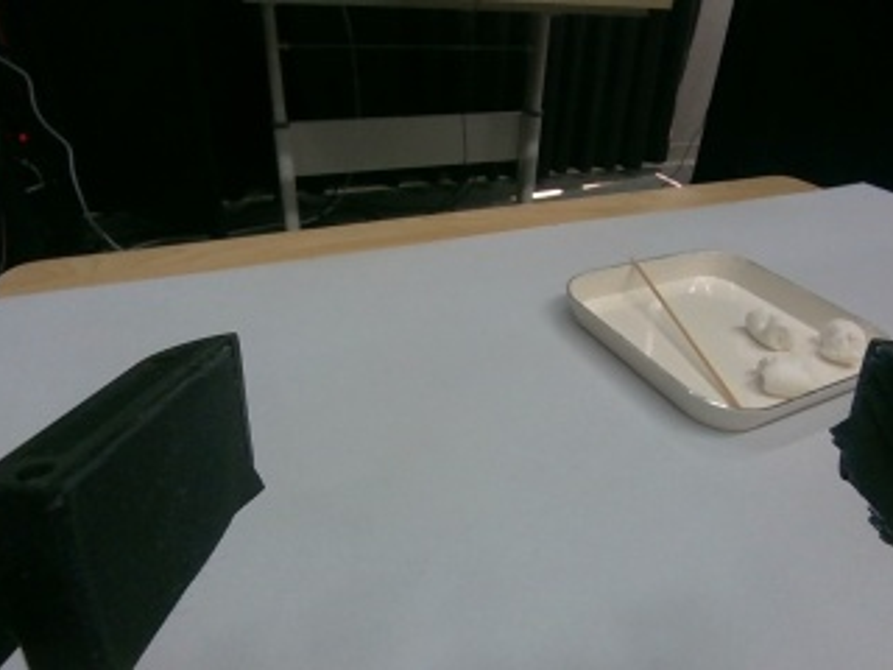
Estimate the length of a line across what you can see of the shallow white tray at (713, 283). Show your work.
True span ~ 15.6 cm
Edge pixels: (593, 270), (830, 395)
Span in pixels = sqrt((830 - 593)**2 + (395 - 270)**2) = 268 px
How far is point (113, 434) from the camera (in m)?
0.06
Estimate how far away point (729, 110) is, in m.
1.36
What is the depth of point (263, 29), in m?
1.45
